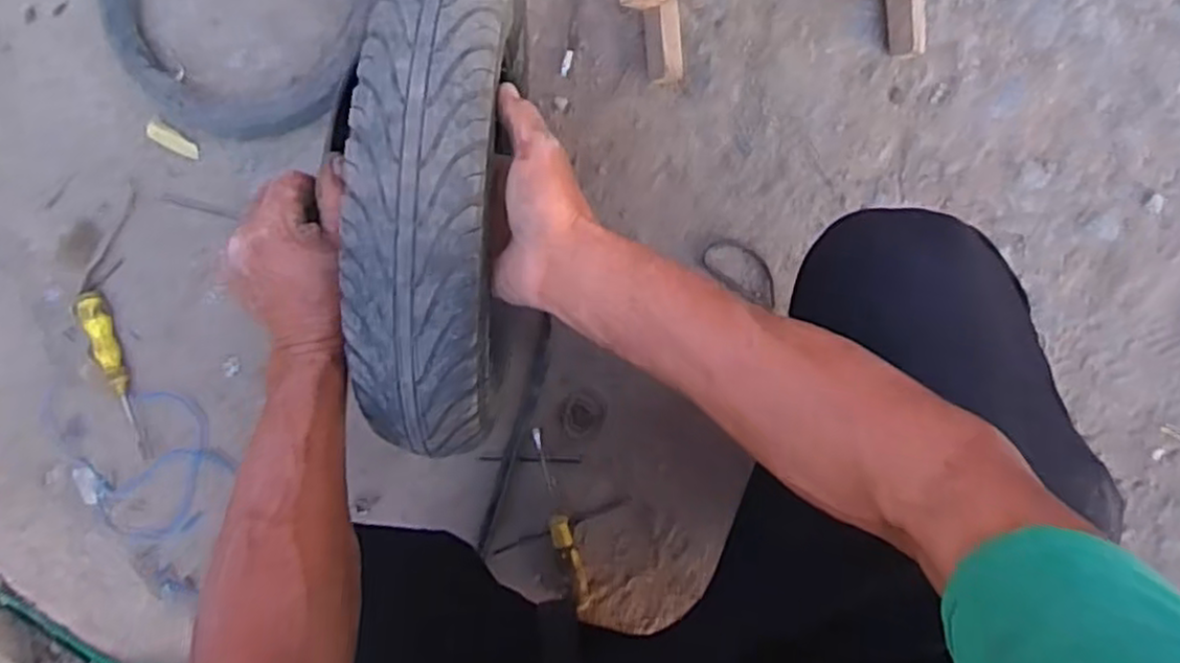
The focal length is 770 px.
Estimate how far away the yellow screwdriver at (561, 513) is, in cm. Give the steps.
Opposite edges: (534, 427), (583, 611)
Actual size across the view ≈ 20.8 cm
Apparent size = √((583 − 534)² + (611 − 427)²) = 190 px
Depth = focal length × actual size / apparent size = 770 × 20.8 / 190 = 84.3 cm
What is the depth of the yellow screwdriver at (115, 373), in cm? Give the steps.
Opposite edges: (78, 295), (147, 456)
Actual size across the view ≈ 20.0 cm
Apparent size = √((147 − 78)² + (456 − 295)²) = 175 px
Depth = focal length × actual size / apparent size = 770 × 20.0 / 175 = 88.0 cm
